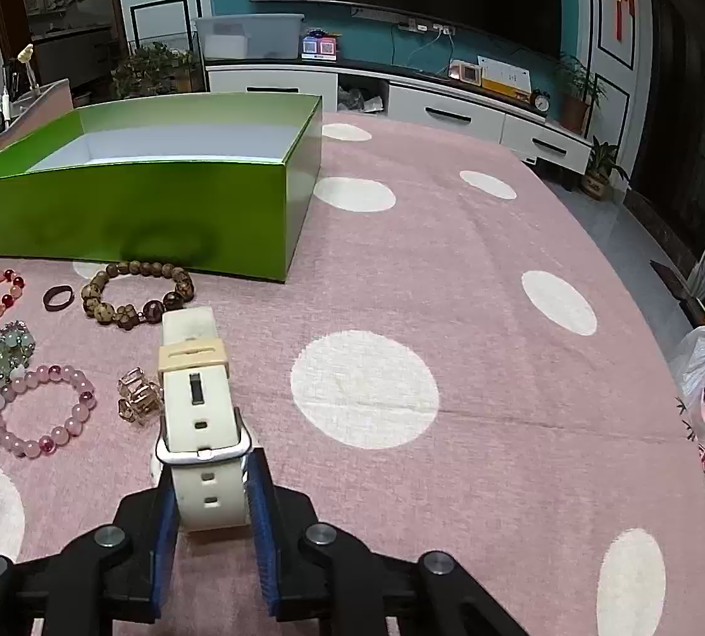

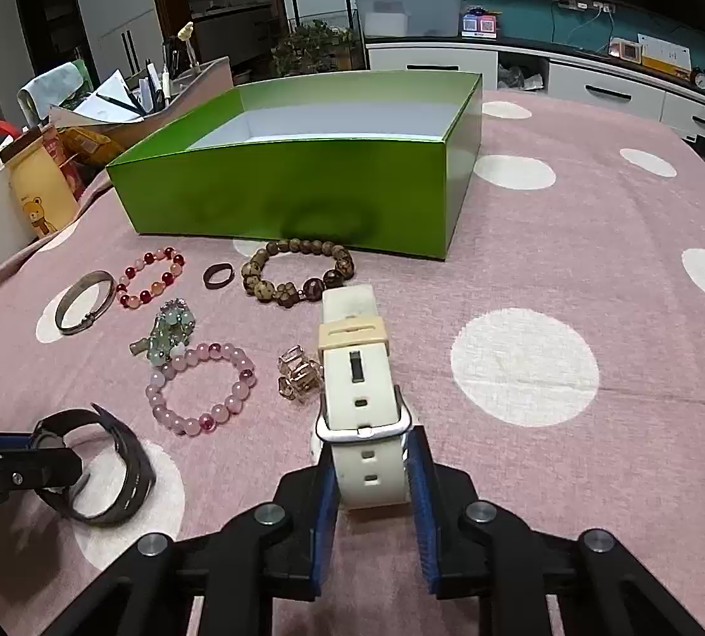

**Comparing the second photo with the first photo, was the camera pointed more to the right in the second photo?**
No

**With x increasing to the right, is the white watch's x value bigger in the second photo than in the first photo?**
Yes

